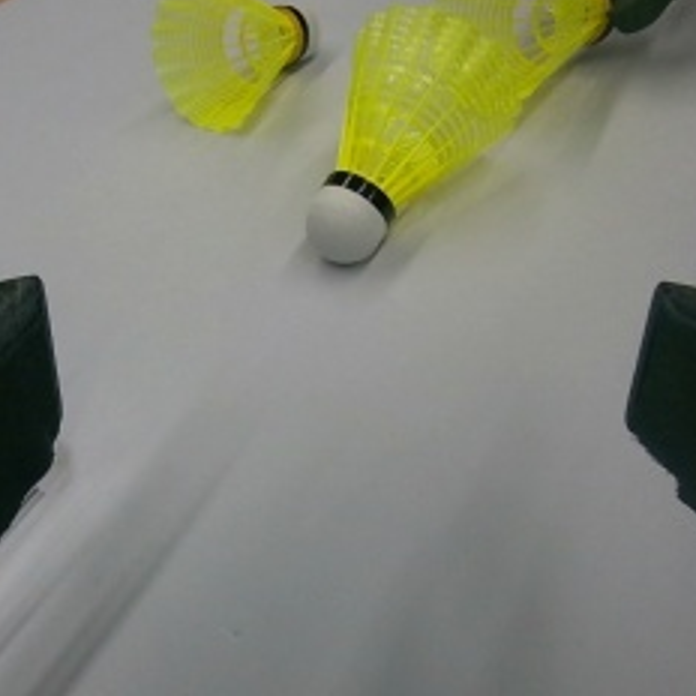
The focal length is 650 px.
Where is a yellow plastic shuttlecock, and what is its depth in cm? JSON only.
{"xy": [229, 40], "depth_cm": 29.9}
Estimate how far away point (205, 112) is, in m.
0.299
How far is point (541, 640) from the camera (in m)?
0.137
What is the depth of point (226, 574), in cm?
15.7
